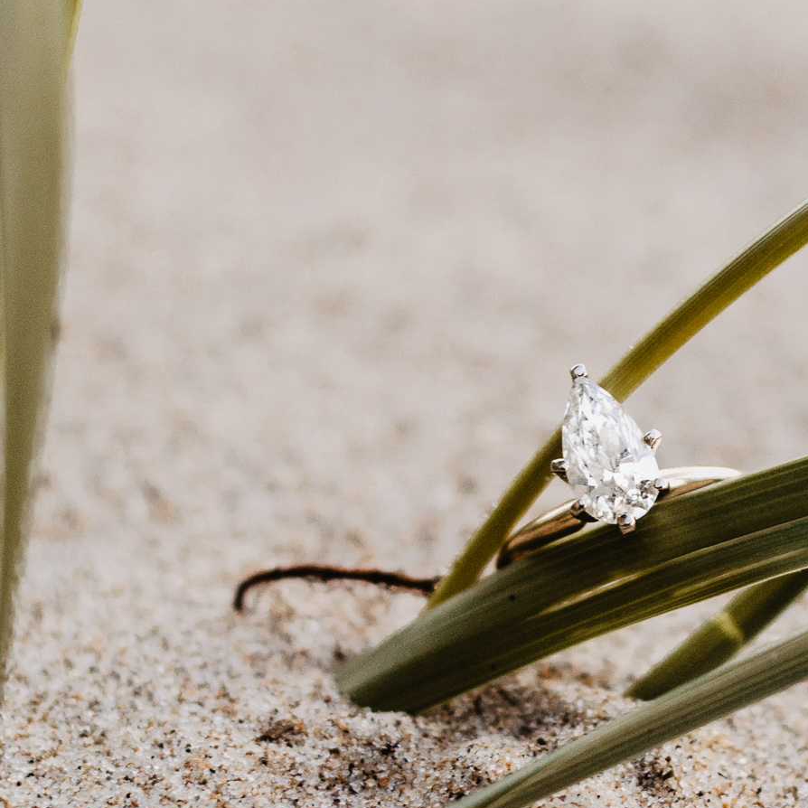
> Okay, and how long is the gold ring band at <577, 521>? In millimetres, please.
About 18 millimetres.
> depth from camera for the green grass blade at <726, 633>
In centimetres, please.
About 13.5 centimetres.
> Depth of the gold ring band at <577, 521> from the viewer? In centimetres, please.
About 12.4 centimetres.
